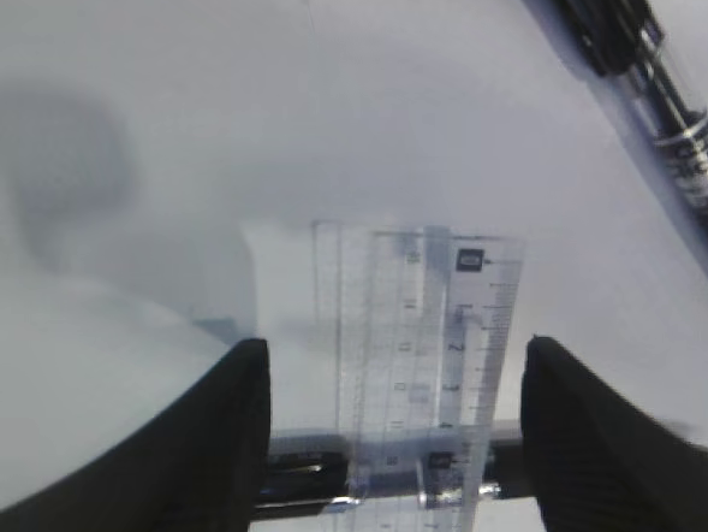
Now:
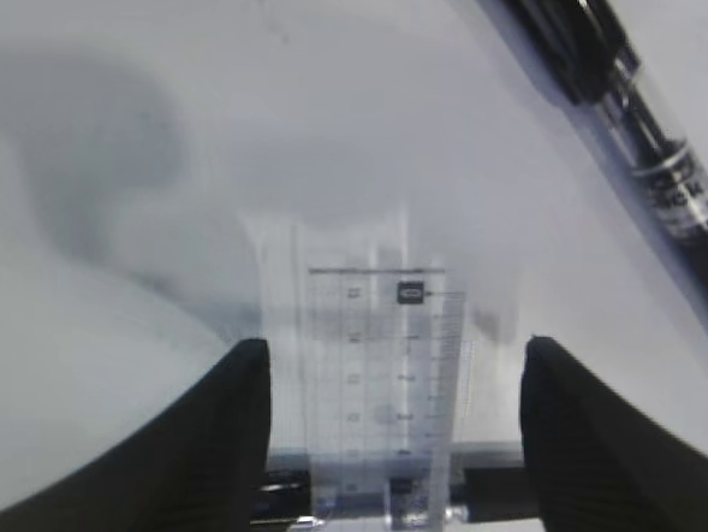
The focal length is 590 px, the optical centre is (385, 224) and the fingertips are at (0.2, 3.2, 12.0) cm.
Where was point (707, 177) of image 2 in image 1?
out of view
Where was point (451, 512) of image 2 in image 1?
[484, 489]
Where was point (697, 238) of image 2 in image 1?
out of view
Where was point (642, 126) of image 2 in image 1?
[665, 97]
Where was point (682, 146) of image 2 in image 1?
[702, 116]
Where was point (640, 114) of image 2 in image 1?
[663, 85]
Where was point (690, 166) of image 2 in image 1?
out of view
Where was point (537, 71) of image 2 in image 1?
[563, 43]
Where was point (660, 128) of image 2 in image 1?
[682, 98]
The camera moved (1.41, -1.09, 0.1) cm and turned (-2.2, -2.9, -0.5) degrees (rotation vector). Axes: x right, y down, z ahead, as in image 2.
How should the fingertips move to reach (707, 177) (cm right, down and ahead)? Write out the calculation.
In image 1: out of view, so can't triangulate
Estimated depth ≈ 11.4 cm
Right of the camera = (x - centre x) · depth / focal length = (707 - 385) · 11.4 / 590 = 6.2 cm
Down from the camera = (y - centre y) · depth / focal length = (177 - 224) · 11.4 / 590 = -0.9 cm
From the fingertips = (right, down, depth) - fingertips = (6.2, -0.9, 11.4) - (0.2, 3.2, 12.0) = (6.0, -4.1, -0.6) cm
Between the fingers? no
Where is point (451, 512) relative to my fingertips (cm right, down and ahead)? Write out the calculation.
In image 1: (484, 489)
Lens distortion: small
With the camera's turn undone = (484, 489) rotated by (2.2, 2.9, 0.5) degrees = (511, 466)
Parallax in x = 511 - 451 = 60 px
Pixels from centre = 511 - 385 = 126 px
Depth = (focal length · move right - pixels from centre · move ahead) / parallax = (590 · 1.41 - 126 · 0.1) / 60 = (831.9 - 12.6) / 60 = 819.3 / 60 = 13.7 cm
Right of the camera = (x - centre x) · depth / focal length = (451 - 385) · 13.7 / 590 = 1.5 cm
Down from the camera = (y - centre y) · depth / focal length = (512 - 224) · 13.7 / 590 = 6.7 cm
From the fingertips = (right, down, depth) - fingertips = (1.5, 6.7, 13.7) - (0.2, 3.2, 12.0) = (1.3, 3.5, 1.7) cm
Between the fingers? no
